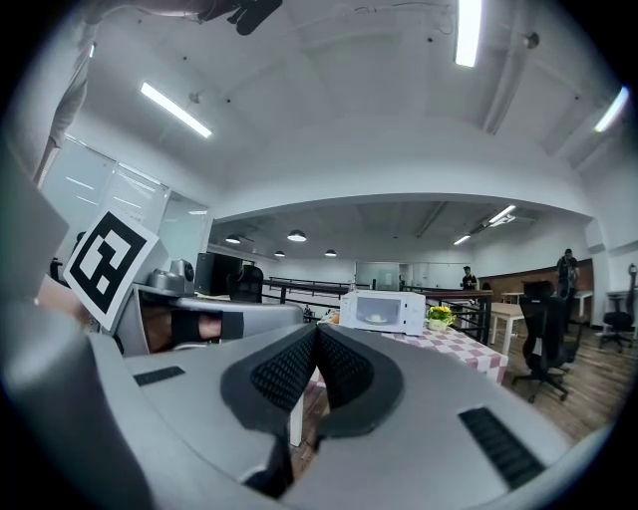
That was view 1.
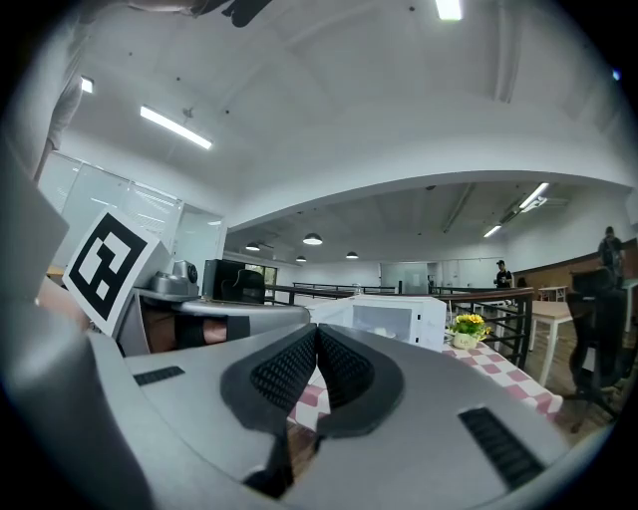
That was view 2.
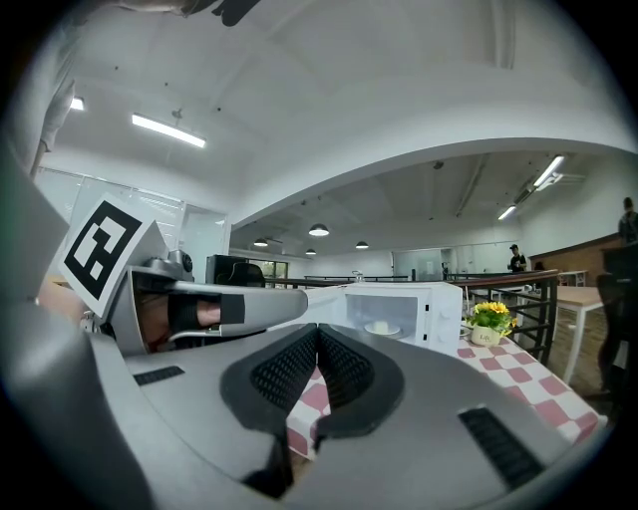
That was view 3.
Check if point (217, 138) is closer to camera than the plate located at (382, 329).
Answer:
no
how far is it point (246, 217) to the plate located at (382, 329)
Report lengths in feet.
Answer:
about 9.8 feet
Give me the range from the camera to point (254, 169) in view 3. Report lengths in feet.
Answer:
about 9.7 feet
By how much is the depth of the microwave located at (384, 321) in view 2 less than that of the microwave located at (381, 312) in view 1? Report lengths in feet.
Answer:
0.8 feet
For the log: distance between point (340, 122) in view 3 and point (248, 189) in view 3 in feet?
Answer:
about 7.5 feet
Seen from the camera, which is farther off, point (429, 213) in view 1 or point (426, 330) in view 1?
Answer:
point (429, 213) in view 1
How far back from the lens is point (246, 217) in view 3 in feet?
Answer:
about 9.2 feet
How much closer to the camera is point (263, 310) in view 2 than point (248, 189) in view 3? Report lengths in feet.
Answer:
9.5 feet
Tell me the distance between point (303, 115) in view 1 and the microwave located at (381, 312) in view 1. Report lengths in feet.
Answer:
about 10.4 feet
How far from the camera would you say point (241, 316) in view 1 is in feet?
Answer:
about 0.3 feet
